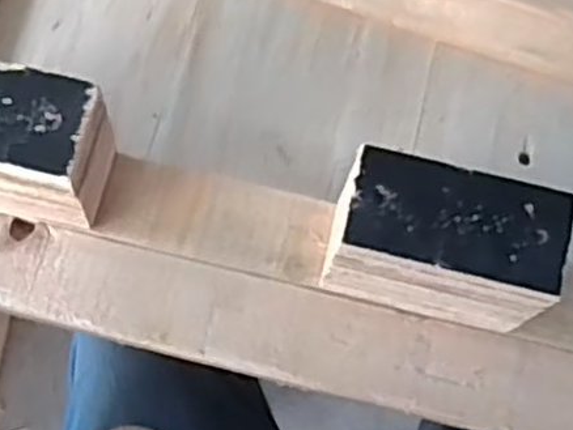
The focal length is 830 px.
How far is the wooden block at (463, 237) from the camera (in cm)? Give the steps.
Edges: (333, 215), (565, 270)
Real size ≈ 13.6 cm
Size in pixels = √((565 − 333)² + (270 − 215)²) = 238 px
Depth = focal length × real size ÷ size in pixels = 830 × 13.6 ÷ 238 = 47.4 cm
